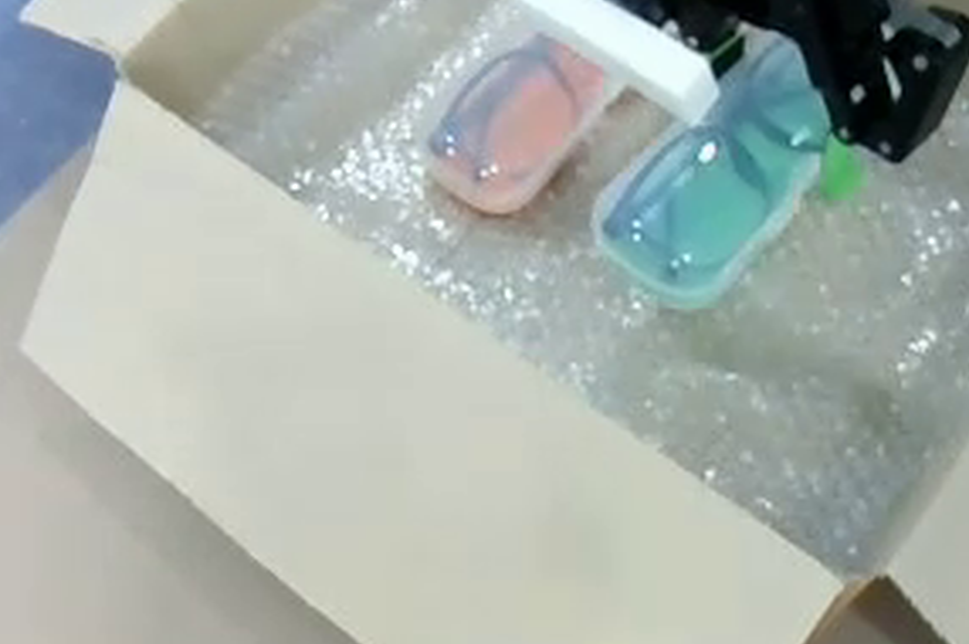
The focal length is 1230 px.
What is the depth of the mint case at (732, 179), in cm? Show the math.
Actual span ≈ 5.6 cm
Edges: (678, 130), (784, 226)
Span in the image = sqrt((784 - 678)^2 + (226 - 130)^2) = 143 px
Depth = focal length * actual span / span in the image = 1230 * 5.6 / 143 = 48.2 cm
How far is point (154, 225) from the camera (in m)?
0.460
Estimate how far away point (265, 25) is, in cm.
53.1
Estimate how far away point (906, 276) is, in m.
0.524
